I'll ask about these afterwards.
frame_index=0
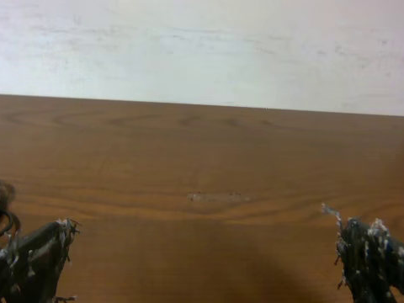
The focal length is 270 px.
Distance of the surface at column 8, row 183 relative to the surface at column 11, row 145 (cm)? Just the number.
9.9
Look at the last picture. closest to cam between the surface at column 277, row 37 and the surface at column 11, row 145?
surface at column 11, row 145
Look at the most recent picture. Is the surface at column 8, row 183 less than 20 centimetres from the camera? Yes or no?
no
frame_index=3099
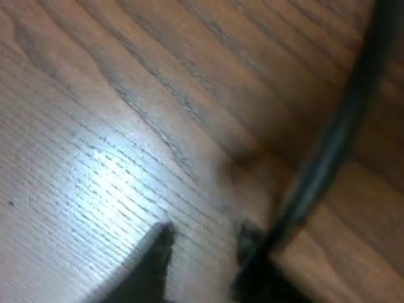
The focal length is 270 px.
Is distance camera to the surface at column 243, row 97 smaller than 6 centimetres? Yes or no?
no
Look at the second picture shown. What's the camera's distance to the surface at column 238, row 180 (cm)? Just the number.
12.5
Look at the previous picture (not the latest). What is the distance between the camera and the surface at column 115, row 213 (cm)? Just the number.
32.3
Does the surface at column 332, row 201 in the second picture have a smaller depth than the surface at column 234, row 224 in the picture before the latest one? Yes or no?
yes
